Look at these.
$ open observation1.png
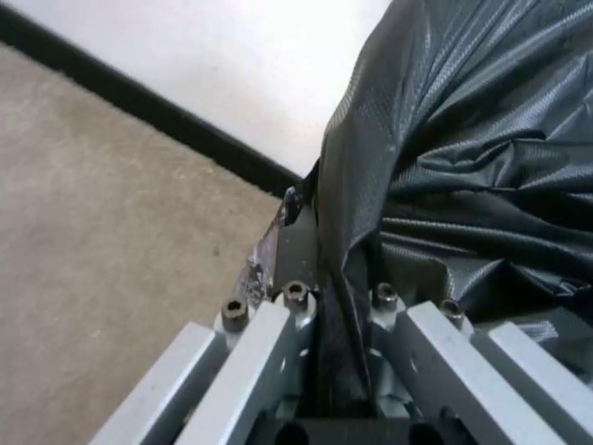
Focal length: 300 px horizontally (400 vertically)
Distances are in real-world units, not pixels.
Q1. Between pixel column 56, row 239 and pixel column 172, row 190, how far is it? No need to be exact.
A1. 16cm

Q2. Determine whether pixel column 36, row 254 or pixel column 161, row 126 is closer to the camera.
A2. pixel column 36, row 254

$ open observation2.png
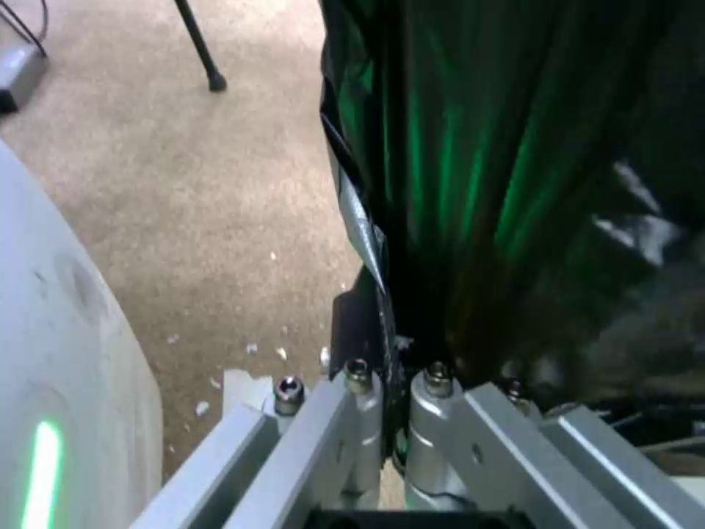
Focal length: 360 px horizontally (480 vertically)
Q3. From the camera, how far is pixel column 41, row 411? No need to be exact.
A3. 16cm

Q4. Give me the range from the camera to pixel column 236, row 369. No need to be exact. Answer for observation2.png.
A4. 40cm

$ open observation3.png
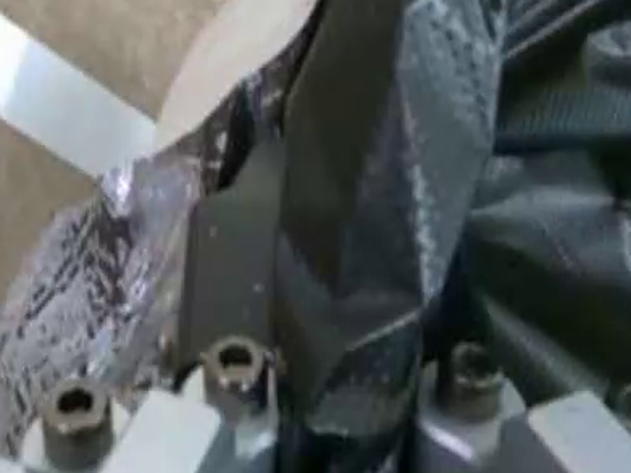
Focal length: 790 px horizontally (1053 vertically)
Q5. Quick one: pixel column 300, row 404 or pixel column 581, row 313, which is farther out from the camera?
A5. pixel column 581, row 313

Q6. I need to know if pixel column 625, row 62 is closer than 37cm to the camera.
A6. yes

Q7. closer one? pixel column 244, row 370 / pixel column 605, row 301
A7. pixel column 244, row 370

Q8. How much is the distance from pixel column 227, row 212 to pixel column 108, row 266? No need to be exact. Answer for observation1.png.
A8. 19cm

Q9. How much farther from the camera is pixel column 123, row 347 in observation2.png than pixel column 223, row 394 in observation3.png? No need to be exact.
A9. 15cm

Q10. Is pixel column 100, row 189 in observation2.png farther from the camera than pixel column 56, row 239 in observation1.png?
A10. yes

